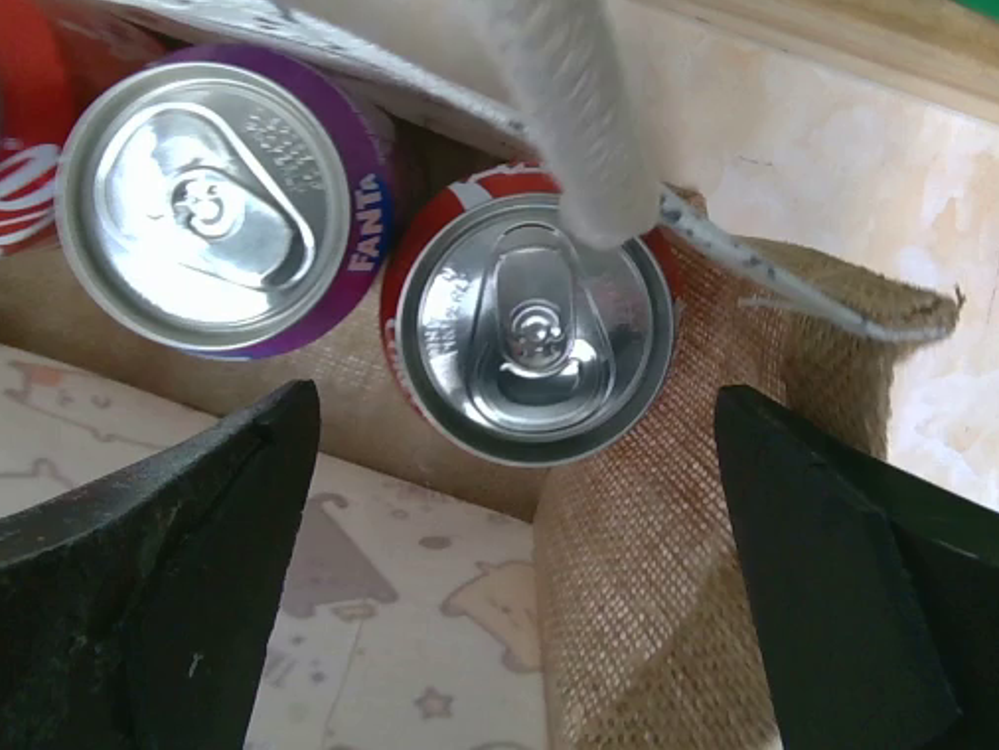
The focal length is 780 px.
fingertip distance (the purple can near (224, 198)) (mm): 66
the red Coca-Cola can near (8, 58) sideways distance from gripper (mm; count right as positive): -94
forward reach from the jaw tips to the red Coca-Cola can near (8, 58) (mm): 43
